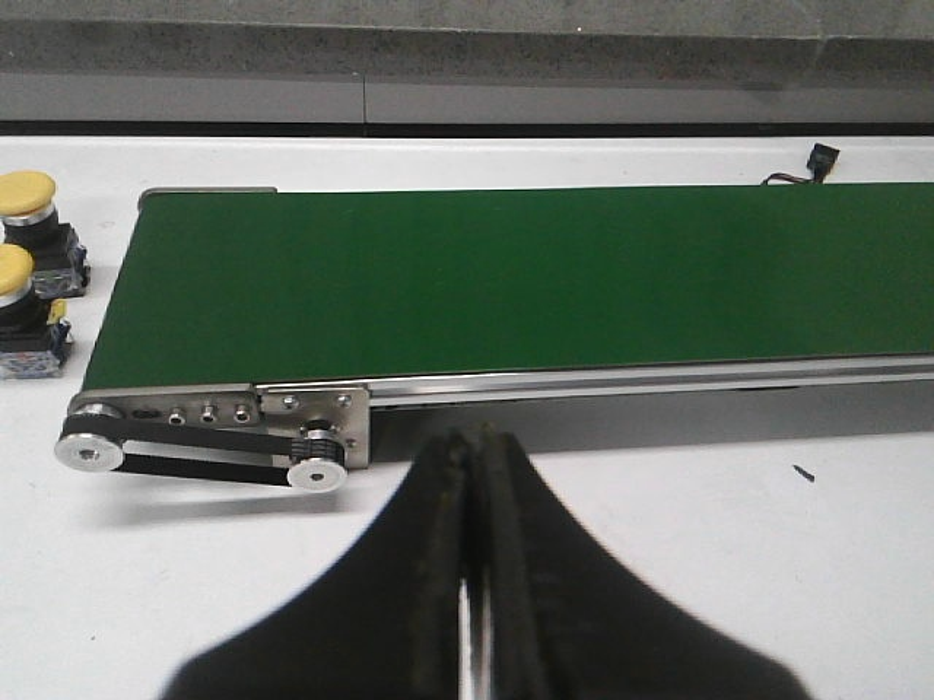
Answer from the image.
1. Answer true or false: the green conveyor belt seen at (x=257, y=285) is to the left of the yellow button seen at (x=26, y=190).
false
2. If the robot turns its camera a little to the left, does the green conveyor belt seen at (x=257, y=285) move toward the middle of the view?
yes
